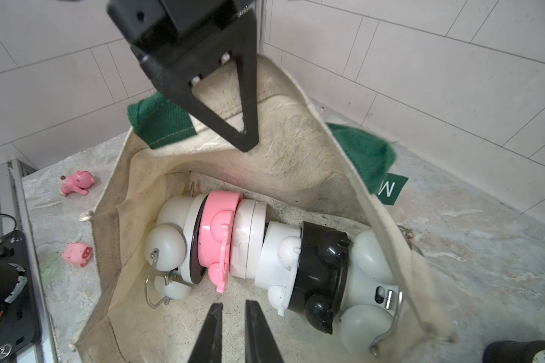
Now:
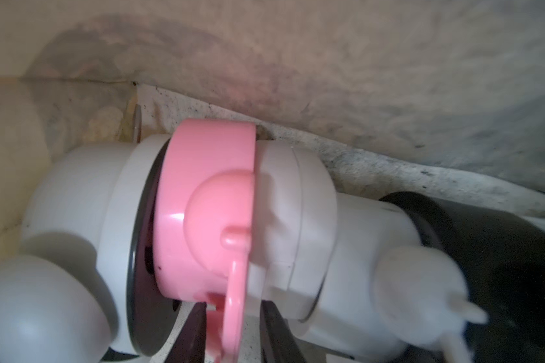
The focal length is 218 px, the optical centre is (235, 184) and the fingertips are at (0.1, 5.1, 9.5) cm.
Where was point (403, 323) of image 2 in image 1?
[283, 259]
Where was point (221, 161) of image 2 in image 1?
[223, 206]
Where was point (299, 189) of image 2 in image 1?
[251, 217]
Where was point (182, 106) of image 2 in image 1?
[211, 182]
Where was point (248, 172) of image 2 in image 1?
[231, 210]
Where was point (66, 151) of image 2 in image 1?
[169, 197]
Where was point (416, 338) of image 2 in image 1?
[285, 262]
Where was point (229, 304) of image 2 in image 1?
[222, 249]
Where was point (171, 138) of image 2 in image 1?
[208, 195]
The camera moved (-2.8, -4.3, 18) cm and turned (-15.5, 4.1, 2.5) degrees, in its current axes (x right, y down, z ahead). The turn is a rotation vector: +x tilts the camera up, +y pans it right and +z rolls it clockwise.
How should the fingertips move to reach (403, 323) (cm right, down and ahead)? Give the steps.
Same point in image 1: (283, 259)
Lens distortion: small
With the camera's turn undone = (283, 259) rotated by (15.5, -4.1, -2.5) degrees = (267, 195)
Disparity in x = 267 - 403 = -136 px
Pixels from centre = 267 - 235 = 32 px
Depth = (focal length * move right - pixels from centre * move ahead) / disparity = (218 * (-2.8) - 32 * 18) / (-136) = (-610.4 - 576) / (-136) = -1186.4 / (-136) = 8.7 cm
Right of the camera: about 6.8 cm
Down from the camera: about 5.2 cm
From the fingertips = (right, down, depth) - fingertips = (6.8, 5.2, 8.7) - (0.1, 5.1, 9.5) = (6.7, 0.1, -0.8) cm
Would closing now pinch that exact spot? no
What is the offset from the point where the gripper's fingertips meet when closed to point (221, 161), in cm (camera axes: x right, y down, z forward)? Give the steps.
Same point in image 1: (223, 206)
Lens distortion: small, but non-square pixels can throw off triangulation
Depth: about 8.8 cm
Right of the camera = (x - centre x) * depth / focal length = (221 - 235) * 8.8 / 218 = -0.6 cm
Down from the camera = (y - centre y) * depth / focal length = (161 - 184) * 8.8 / 218 = -0.9 cm
From the fingertips = (right, down, depth) - fingertips = (-0.6, -0.9, 8.8) - (0.1, 5.1, 9.5) = (-0.7, -6.0, -0.7) cm
Would closing now pinch that exact spot? no
